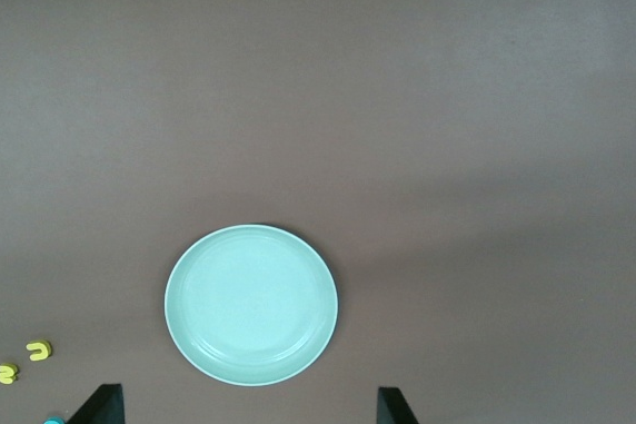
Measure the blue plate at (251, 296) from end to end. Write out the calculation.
Actual size ≈ 19.8 cm
Opposite edges: (165, 305), (337, 305)
Size in the image = 337 − 165 = 172 px
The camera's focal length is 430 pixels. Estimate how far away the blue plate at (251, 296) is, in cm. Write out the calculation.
Depth = focal length × actual size / size in the image = 430 × 19.8 / 172 = 49.5 cm
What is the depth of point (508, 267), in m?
0.51
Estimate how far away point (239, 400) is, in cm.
54.9
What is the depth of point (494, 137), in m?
0.47
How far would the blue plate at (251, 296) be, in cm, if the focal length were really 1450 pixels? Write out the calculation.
Depth = focal length × actual size / size in the image = 1450 × 19.8 / 172 = 166.9 cm
